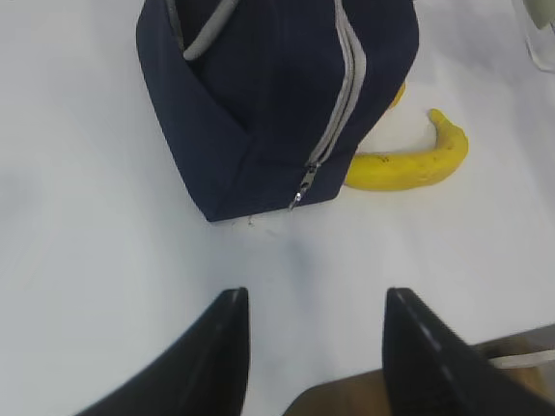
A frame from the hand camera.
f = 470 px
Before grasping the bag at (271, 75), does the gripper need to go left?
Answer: Yes
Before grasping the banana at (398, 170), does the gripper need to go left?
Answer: No
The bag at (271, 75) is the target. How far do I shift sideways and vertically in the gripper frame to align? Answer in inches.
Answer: Left 1.0 in, then up 1.7 in
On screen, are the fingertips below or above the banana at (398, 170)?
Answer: Below
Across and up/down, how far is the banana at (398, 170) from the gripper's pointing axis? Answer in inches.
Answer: Right 3.3 in, then down 2.7 in
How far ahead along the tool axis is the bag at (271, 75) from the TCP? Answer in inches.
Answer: ~7.4 in
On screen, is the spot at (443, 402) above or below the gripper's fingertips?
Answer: Below
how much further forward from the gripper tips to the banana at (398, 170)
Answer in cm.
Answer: ~35.1 cm
